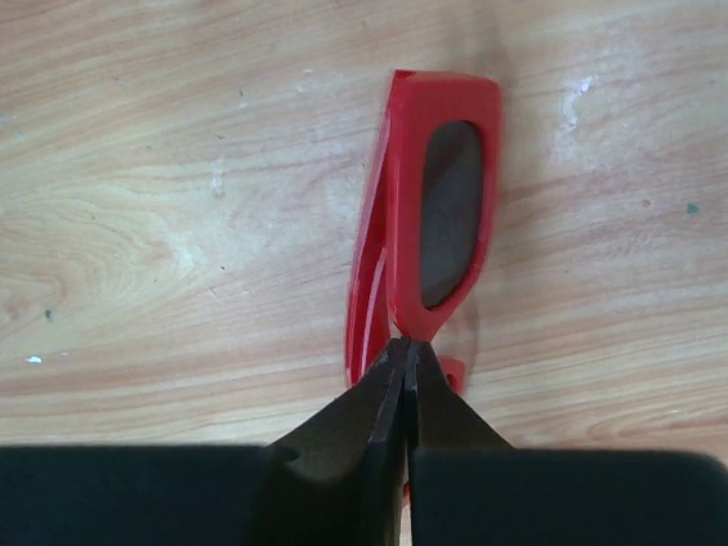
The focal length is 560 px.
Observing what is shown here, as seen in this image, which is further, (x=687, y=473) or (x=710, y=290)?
(x=710, y=290)

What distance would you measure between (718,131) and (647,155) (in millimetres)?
19

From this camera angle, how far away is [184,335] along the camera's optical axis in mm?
218

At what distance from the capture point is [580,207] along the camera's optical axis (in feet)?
0.523

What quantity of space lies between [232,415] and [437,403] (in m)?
0.150

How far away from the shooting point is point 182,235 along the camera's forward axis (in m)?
0.200

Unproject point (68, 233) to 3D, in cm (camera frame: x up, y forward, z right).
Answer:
(1.4, 21.3, -10.5)

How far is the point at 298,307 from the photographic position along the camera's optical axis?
0.654 ft

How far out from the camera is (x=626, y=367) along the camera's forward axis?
0.573 ft

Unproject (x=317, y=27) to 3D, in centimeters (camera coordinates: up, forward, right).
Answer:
(7.0, 16.1, -1.3)

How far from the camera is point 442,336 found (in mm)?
188

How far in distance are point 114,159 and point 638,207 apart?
0.169 metres

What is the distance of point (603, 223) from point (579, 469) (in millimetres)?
144

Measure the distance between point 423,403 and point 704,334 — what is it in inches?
4.66

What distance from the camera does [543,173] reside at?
159 mm

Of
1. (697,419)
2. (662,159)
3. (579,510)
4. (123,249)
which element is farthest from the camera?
(123,249)

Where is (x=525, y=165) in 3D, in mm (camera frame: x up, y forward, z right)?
(32, 159, 48)

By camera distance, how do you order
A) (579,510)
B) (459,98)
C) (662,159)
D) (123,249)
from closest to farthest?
(579,510) → (459,98) → (662,159) → (123,249)

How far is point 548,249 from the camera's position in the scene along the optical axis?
167 mm

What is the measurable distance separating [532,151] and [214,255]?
0.371 feet

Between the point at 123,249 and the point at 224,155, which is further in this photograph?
the point at 123,249

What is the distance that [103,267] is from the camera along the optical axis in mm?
215
